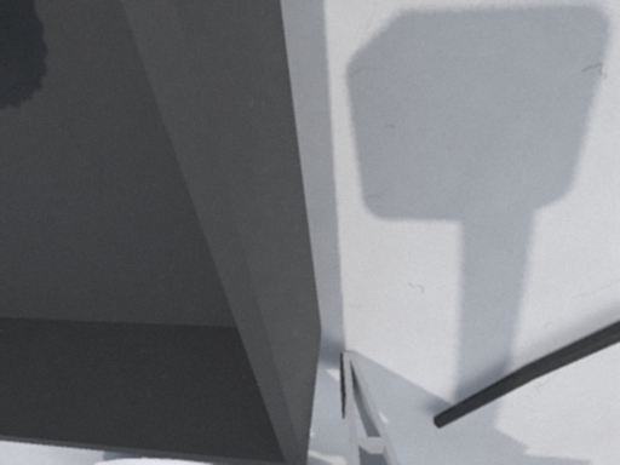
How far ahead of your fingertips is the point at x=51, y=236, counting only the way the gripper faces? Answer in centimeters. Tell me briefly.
Roughly 0.6 cm.
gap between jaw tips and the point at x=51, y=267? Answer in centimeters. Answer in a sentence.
The fingertips are 8.6 cm from the point at x=51, y=267.
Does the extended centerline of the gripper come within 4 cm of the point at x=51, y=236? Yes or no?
No
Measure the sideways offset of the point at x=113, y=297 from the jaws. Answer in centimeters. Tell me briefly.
Roughly 6.2 cm to the left for the point at x=113, y=297.
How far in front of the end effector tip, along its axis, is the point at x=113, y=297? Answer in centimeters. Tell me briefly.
About 0.6 cm along the axis.
